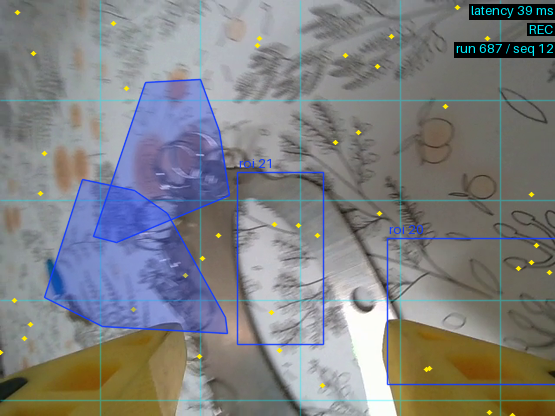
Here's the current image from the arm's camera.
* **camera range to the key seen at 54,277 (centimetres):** 33.4
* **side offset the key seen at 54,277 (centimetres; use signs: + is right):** -22.5
